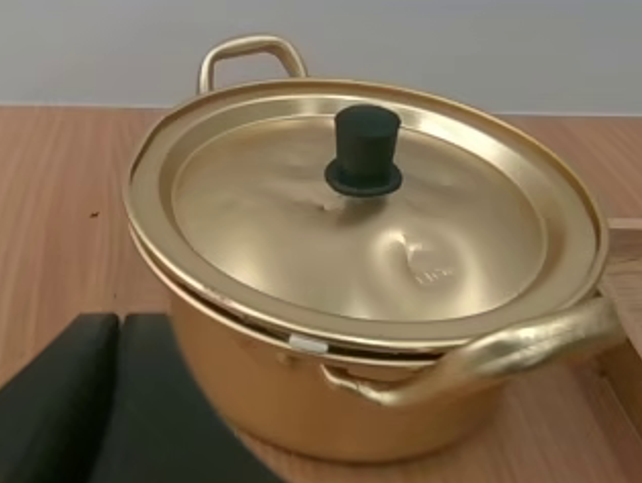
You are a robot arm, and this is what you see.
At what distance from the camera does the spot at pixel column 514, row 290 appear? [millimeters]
259mm
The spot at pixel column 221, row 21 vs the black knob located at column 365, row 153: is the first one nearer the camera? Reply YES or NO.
NO
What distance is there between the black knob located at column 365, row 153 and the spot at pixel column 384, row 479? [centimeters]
11.0cm
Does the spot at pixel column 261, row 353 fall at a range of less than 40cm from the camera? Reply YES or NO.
YES
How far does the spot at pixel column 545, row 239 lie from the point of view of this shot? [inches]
11.3in
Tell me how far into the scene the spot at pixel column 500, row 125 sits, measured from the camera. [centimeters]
34.1cm
